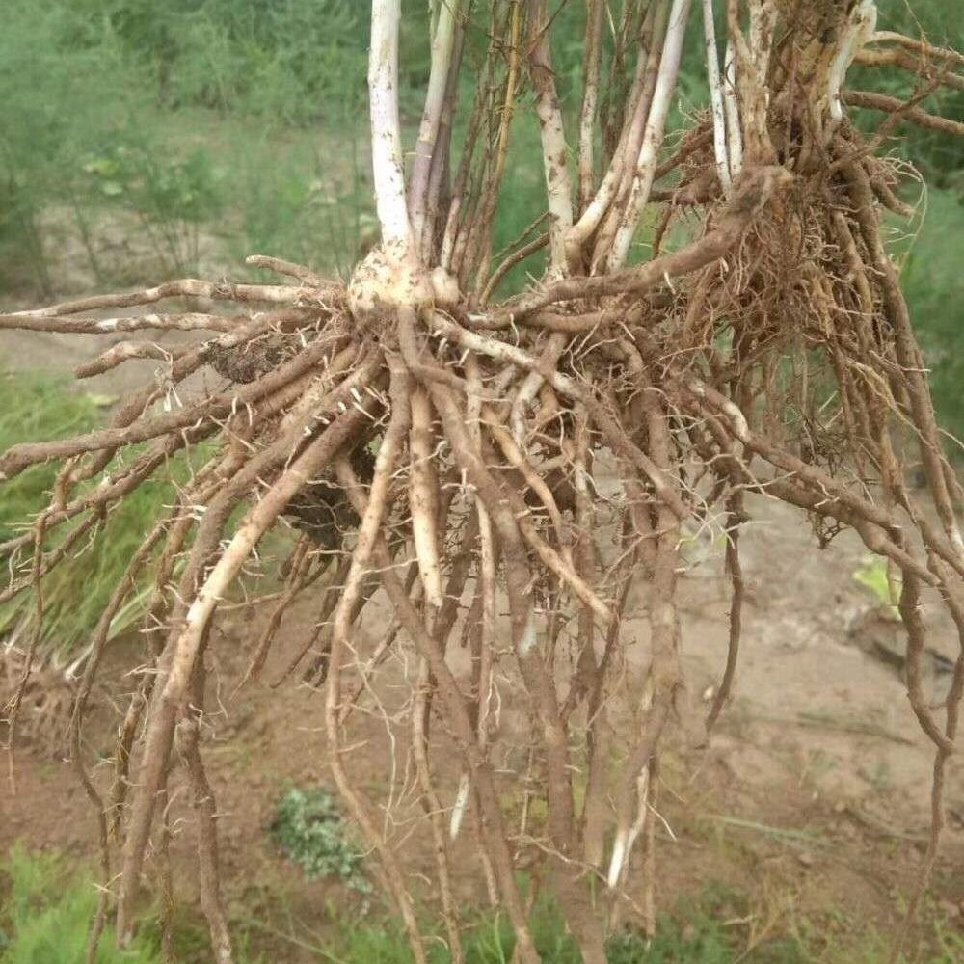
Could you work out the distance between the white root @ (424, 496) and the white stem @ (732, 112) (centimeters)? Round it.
The straight-line distance between the white root @ (424, 496) and the white stem @ (732, 112) is 19 centimeters.
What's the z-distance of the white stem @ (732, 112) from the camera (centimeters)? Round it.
The image puts the white stem @ (732, 112) at a depth of 55 centimeters.
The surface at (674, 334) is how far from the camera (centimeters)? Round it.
The depth of the surface at (674, 334) is 58 centimeters.
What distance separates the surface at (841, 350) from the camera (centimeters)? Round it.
The camera depth at the surface at (841, 350) is 60 centimeters.
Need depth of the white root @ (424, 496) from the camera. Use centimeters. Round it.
Seen from the camera, the white root @ (424, 496) lies at a depth of 55 centimeters.
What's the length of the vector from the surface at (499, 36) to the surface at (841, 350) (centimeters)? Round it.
The segment joining the surface at (499, 36) and the surface at (841, 350) has a length of 19 centimeters.
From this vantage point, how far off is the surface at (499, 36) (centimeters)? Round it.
The distance between the lens and the surface at (499, 36) is 58 centimeters.
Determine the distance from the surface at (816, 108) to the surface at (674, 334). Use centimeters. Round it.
In the real scene, the surface at (816, 108) and the surface at (674, 334) are separated by 10 centimeters, point to point.
